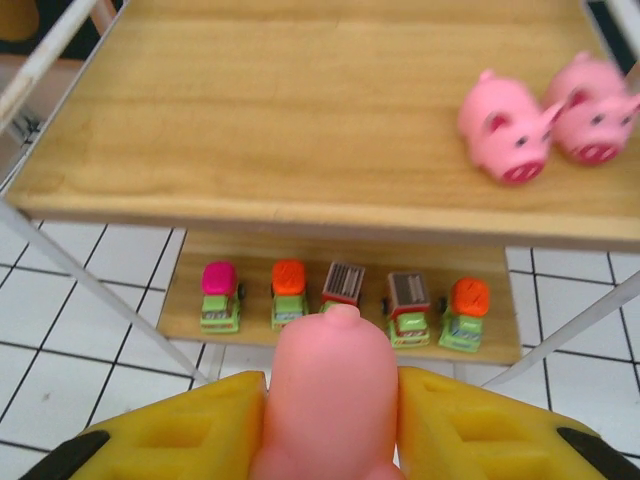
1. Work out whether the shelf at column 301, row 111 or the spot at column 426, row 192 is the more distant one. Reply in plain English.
My answer is the shelf at column 301, row 111.
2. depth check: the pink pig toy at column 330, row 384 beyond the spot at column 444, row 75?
no
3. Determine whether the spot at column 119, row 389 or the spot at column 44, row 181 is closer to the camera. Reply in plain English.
The spot at column 44, row 181 sits closer.
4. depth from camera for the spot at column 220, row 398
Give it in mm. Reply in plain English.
Roughly 75 millimetres.
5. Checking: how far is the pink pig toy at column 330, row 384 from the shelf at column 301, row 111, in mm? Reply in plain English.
Just about 152 millimetres.
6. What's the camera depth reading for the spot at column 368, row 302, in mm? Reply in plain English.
I'd estimate 327 millimetres.
